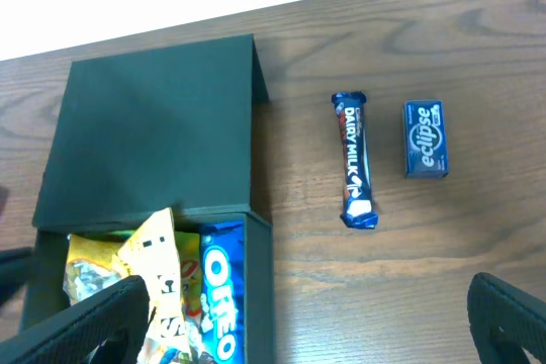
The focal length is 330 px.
the lid approach depth from the gripper tips ... 22 cm
tool tip to the Dairy Milk bar along axis ... 22 cm
the blue Eclipse box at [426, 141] offset from the gripper tips along pointing direction ... 24 cm
the blue Eclipse box horizontal offset from tool tip ... Right by 12 cm
